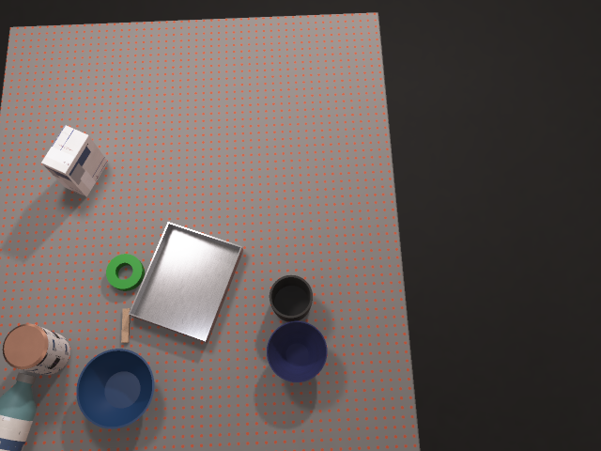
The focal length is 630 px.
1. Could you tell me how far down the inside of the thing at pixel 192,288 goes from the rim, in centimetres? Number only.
2.5
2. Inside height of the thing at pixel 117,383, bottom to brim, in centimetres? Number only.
4.4
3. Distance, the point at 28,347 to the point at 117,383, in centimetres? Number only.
16.8
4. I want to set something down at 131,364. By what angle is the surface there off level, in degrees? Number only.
51
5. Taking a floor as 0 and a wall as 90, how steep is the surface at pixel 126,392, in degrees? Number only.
0
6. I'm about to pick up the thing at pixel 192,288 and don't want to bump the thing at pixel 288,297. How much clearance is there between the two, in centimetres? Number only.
8.1
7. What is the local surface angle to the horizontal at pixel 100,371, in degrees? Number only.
52
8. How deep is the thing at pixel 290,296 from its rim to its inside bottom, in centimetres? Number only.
5.6
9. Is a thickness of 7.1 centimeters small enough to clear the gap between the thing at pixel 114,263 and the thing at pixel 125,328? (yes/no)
No.
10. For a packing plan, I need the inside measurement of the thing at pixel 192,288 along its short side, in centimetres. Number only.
14.3
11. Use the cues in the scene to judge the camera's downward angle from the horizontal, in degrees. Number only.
72
